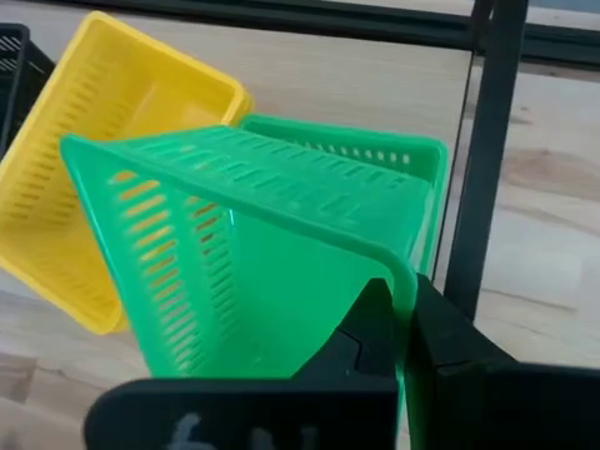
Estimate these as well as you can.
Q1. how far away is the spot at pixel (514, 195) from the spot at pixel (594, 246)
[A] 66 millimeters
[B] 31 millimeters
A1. A

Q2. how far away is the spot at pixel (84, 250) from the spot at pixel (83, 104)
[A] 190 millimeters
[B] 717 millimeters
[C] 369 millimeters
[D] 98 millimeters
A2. D

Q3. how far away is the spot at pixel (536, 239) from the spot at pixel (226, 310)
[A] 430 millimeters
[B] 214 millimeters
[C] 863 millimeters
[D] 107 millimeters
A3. B

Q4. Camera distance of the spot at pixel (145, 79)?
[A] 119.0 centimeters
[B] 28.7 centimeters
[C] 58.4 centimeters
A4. B

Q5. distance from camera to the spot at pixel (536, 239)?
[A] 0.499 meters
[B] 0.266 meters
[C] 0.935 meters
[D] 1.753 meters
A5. B

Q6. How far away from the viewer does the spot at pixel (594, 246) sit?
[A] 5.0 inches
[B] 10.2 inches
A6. B

